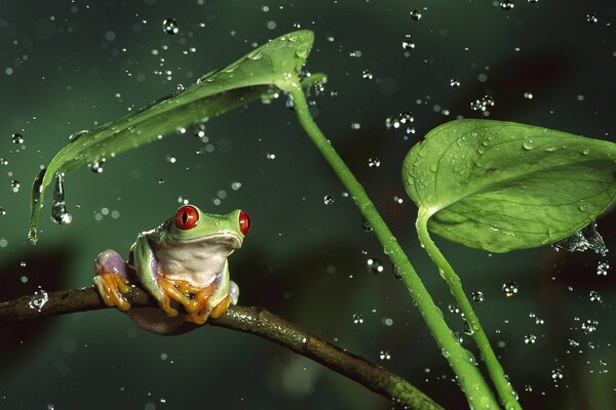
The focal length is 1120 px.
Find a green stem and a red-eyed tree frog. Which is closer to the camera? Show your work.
Green stem: at (398, 260), depth ≈ 28.0 cm
Red-eyed tree frog: at (177, 269), depth ≈ 33.5 cm
Compare the depths: 28.0 < 33.5
Closer: green stem
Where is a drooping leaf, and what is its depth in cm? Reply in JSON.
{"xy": [184, 110], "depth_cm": 31.0}
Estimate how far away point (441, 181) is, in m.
0.294
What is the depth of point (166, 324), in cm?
34.6
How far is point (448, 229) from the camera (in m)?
0.311
